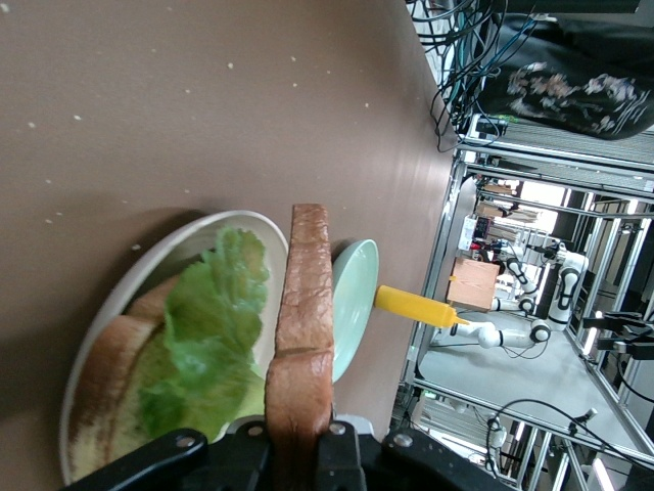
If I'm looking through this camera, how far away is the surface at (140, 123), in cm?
19.4 centimetres

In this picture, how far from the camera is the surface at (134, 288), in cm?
19.1 centimetres

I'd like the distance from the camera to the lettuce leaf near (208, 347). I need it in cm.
19.7 centimetres

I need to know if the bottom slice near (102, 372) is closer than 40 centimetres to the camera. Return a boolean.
true

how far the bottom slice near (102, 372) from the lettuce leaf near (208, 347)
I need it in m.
0.048 metres

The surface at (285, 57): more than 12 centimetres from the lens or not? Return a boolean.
true

